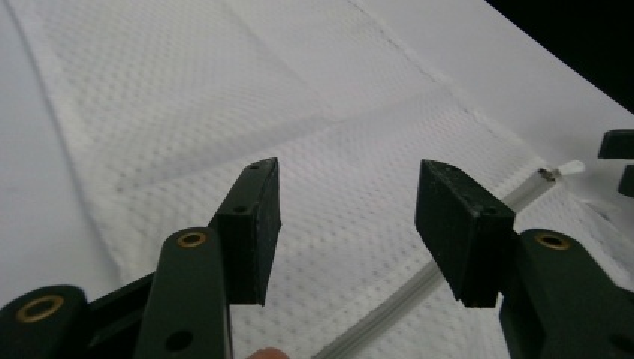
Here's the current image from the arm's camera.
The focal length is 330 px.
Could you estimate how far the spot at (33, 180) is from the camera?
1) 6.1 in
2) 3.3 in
1)
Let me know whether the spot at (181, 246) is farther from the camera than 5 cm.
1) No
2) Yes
2)
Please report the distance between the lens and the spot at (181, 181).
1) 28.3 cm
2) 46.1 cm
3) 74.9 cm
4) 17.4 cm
4)
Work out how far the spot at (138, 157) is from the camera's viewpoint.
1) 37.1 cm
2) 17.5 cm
2)
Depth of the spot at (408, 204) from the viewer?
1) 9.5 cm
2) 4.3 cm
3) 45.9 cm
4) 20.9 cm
4)
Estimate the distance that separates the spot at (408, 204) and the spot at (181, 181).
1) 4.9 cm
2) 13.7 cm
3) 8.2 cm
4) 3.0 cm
2)
